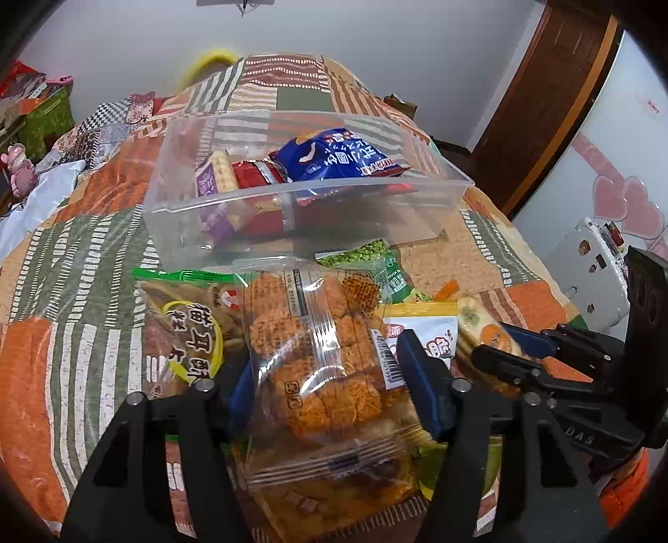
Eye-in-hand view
what depth is the blue snack bag at
Give it in mm.
Answer: 182 mm
